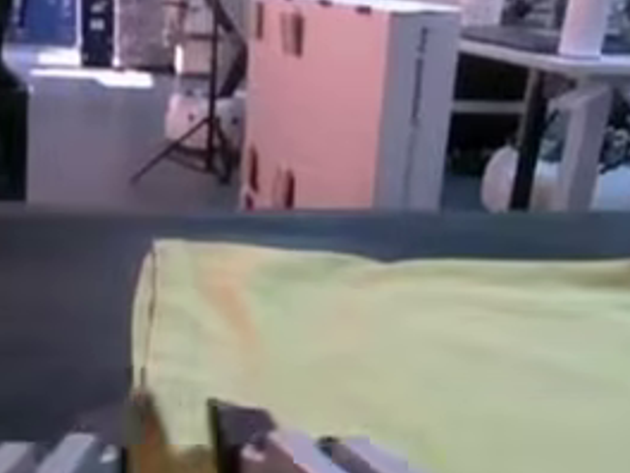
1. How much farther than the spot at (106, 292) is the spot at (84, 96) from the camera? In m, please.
4.48
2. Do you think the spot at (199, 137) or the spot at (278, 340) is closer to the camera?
spot at (278, 340)
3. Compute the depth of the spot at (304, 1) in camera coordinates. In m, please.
1.46
